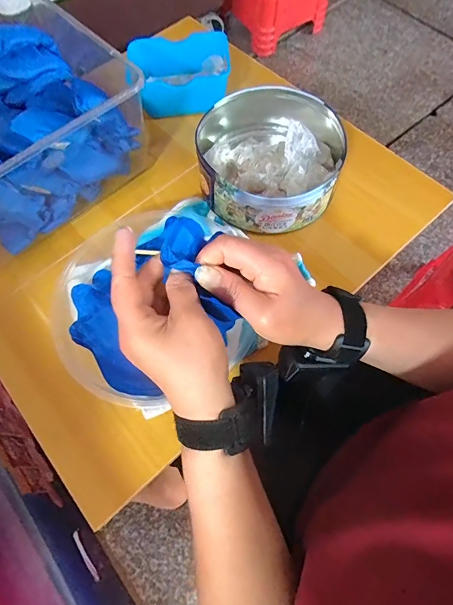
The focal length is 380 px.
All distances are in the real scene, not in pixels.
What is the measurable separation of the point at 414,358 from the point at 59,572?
0.607 metres

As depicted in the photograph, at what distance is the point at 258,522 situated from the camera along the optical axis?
0.949ft

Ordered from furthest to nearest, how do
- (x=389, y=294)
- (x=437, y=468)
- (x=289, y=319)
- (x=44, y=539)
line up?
(x=389, y=294), (x=44, y=539), (x=289, y=319), (x=437, y=468)

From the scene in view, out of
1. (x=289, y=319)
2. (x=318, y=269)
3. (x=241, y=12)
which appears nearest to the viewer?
(x=289, y=319)

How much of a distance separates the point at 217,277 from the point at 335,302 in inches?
4.27

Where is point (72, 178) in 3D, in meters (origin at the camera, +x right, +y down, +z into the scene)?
(-0.195, -0.157, 0.476)

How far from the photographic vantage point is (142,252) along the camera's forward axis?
46.7 cm

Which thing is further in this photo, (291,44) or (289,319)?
(291,44)

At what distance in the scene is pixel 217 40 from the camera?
55.8cm

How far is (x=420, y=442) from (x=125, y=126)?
46.6 cm

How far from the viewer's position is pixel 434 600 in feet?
0.621

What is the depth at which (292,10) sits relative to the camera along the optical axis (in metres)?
1.221

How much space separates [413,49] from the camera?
4.158 feet

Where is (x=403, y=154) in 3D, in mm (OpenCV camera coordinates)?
(520, -436, 1104)

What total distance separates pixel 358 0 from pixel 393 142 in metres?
0.653

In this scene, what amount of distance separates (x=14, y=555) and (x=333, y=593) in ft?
1.613

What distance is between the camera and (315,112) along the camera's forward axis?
0.507 meters

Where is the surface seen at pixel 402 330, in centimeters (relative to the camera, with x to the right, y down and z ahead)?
(15.9, 2.5, 33.9)

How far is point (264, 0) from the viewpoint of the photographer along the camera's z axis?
3.796 ft

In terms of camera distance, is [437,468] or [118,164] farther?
[118,164]

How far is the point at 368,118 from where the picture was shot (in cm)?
116.0

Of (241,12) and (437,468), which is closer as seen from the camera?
(437,468)

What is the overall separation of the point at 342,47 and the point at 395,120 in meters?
0.370
